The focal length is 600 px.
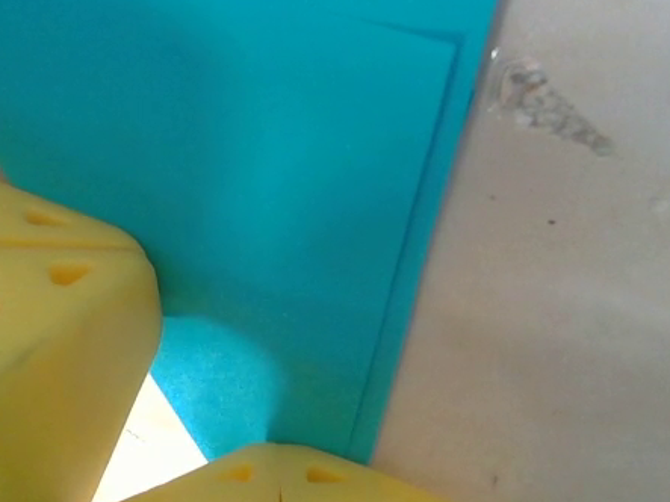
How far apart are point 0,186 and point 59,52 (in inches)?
0.88

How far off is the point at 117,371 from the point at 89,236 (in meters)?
0.018

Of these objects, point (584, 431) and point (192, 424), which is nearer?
point (584, 431)

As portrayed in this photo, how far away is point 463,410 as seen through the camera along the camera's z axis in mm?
75

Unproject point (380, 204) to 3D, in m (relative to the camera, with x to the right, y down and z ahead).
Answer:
(0.005, -0.005, 0.066)

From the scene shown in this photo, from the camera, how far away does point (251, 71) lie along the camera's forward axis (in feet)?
0.210

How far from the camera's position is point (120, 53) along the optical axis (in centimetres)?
6.9

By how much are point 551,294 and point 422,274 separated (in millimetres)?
14

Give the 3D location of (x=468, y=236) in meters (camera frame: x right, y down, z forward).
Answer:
(0.014, -0.002, 0.065)

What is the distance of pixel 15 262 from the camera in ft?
0.218

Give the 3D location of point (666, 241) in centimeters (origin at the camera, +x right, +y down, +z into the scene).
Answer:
(3.1, -0.1, 5.8)

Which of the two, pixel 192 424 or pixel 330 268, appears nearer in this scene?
pixel 330 268

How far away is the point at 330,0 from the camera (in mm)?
58

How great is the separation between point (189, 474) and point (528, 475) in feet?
0.141

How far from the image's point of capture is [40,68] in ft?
0.242

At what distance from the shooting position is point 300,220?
0.230 ft

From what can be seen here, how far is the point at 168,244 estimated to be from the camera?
79 mm

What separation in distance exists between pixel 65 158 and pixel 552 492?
0.077 m

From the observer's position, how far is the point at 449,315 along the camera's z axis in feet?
0.229

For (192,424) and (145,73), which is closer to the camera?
(145,73)

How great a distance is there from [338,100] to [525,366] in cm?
3.6
